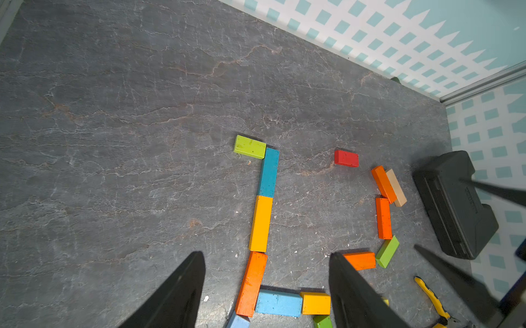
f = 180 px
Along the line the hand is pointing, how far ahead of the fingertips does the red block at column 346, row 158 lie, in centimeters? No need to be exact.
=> 32
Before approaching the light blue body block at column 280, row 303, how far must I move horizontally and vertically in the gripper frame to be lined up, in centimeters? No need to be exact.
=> right 3 and down 26
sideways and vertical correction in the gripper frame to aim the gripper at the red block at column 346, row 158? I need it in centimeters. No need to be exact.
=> right 19 and down 11
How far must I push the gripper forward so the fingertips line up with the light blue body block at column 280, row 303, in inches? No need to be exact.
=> 4
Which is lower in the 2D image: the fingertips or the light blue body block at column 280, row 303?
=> the light blue body block at column 280, row 303
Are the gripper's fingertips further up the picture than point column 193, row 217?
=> no
